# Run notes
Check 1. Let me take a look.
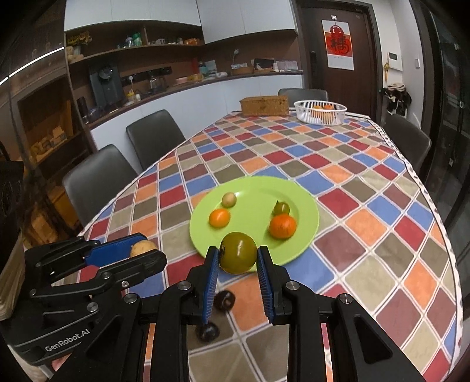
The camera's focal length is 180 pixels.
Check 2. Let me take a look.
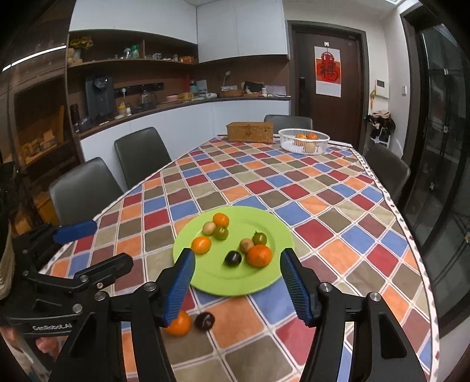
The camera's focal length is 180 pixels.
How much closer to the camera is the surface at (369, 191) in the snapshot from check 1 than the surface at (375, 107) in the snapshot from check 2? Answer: 1.137 m
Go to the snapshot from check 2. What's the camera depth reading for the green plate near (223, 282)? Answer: 0.258 m
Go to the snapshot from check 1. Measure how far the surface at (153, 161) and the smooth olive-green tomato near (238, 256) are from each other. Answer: 1.092 m
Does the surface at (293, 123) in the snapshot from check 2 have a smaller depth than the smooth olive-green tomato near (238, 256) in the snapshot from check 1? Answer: no
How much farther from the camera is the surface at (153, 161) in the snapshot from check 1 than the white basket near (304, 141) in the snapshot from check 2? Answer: 0.310 m
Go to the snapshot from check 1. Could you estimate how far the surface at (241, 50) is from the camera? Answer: 1.602 m
